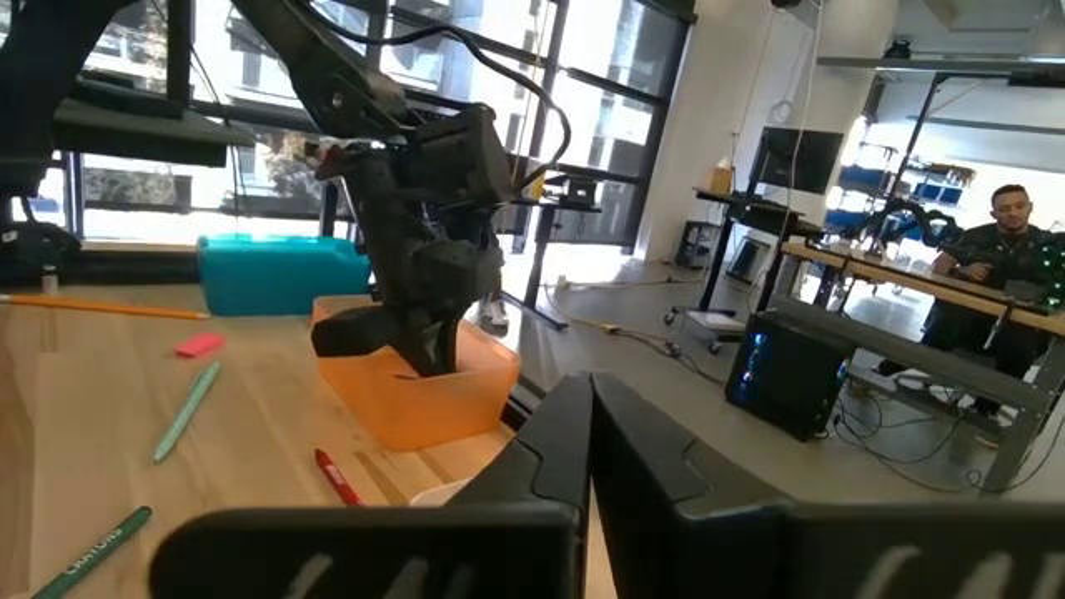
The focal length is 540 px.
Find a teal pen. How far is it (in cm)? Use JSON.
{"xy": [205, 376], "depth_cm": 46.4}
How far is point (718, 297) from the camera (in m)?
4.58
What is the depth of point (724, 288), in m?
4.92
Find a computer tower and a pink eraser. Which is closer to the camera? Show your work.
Computer tower: pixel (792, 360), depth: about 260.9 cm
Pink eraser: pixel (205, 341), depth: about 52.9 cm
Compare the depths: 52.9 < 260.9
Closer: pink eraser
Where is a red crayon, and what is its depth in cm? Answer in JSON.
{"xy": [330, 471], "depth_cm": 38.0}
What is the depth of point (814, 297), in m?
3.30
